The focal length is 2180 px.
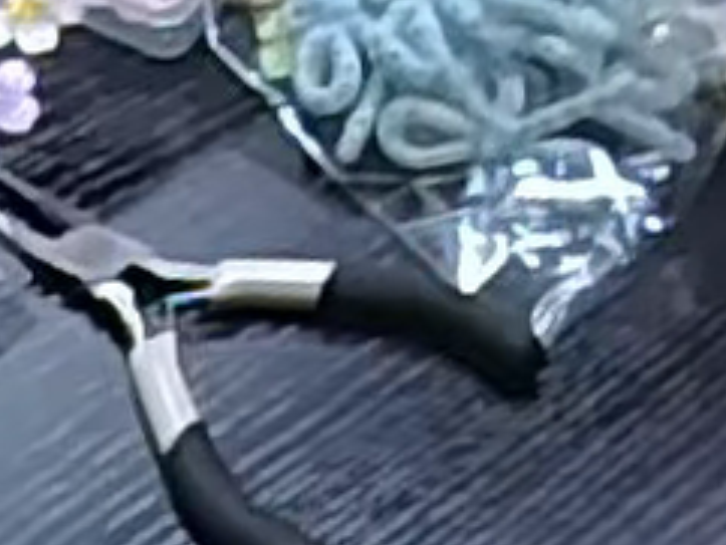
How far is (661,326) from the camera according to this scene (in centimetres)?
40.9

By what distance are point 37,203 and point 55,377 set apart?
0.044m

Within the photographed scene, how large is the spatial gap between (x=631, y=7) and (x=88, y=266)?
118mm

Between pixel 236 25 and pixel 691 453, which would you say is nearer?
pixel 691 453

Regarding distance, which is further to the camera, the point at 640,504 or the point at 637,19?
the point at 637,19

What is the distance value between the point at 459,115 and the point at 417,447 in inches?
2.82

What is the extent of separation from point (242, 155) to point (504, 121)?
0.178ft

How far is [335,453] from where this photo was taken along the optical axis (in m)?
0.390

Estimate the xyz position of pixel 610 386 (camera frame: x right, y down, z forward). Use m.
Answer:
(0.045, 0.021, 0.401)

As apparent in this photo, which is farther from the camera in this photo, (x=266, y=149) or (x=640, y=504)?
(x=266, y=149)

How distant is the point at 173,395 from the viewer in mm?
392

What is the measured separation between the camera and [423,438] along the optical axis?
0.392 meters

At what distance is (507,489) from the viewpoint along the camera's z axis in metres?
0.387

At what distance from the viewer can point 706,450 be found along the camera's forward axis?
0.393 metres

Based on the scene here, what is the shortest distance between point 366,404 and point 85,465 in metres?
0.052

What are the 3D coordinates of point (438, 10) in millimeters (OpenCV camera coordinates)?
(15, -52, 432)

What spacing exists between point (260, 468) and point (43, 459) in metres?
0.039

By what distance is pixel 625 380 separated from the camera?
1.317ft

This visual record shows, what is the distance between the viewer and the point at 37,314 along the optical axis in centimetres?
40.6

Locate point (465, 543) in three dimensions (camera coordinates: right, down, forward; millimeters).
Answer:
(18, 47, 380)

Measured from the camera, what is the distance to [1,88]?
446mm
